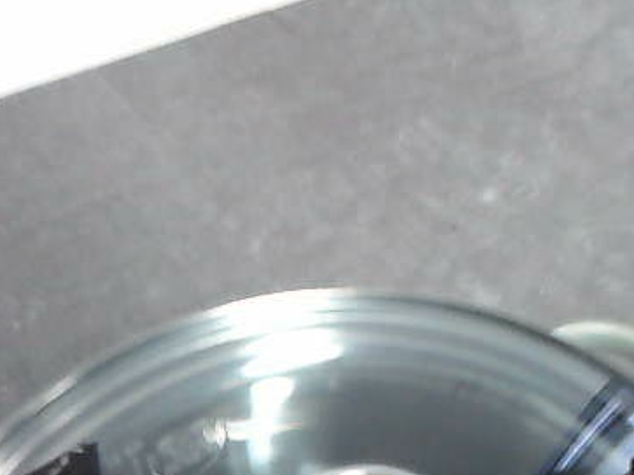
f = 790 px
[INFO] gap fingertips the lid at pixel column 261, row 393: 134 mm
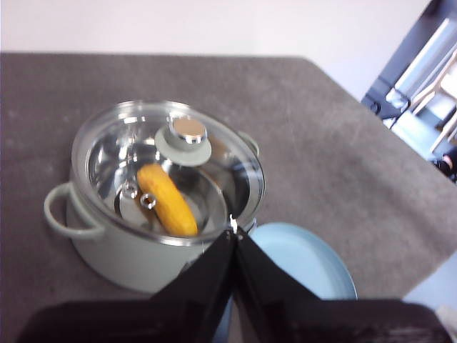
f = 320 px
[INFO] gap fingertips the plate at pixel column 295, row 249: 439 mm
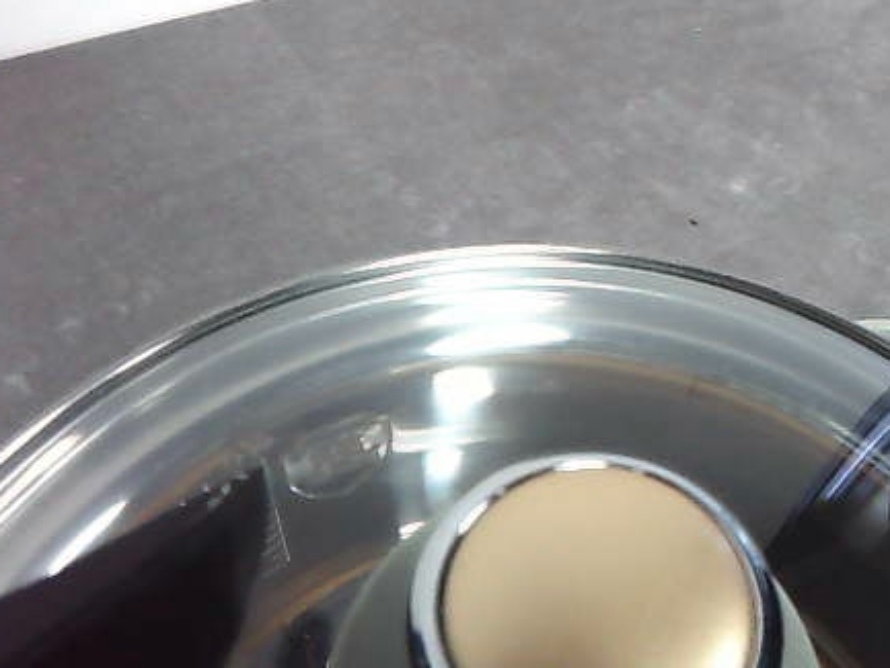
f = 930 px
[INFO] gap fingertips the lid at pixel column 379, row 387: 88 mm
